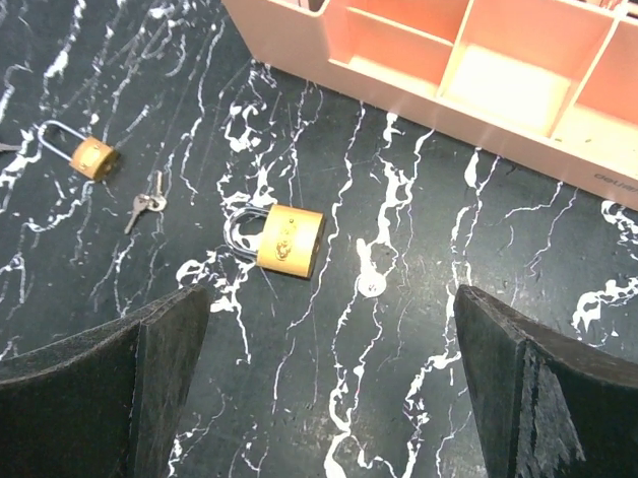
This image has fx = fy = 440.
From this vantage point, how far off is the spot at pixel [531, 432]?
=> around 8.4 cm
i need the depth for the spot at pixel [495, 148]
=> around 31.2 cm
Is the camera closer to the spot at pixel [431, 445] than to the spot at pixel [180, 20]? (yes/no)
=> yes
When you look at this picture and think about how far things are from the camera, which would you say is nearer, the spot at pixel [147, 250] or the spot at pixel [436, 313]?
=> the spot at pixel [436, 313]
